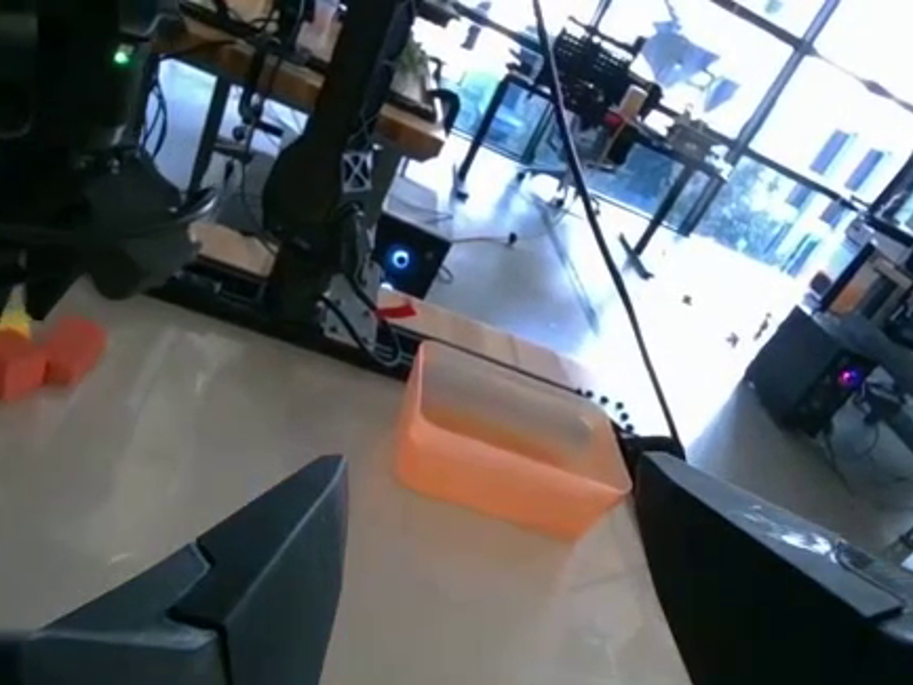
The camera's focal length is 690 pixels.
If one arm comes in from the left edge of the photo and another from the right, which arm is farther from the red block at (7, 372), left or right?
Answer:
Right
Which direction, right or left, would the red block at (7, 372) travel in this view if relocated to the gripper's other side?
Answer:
Right
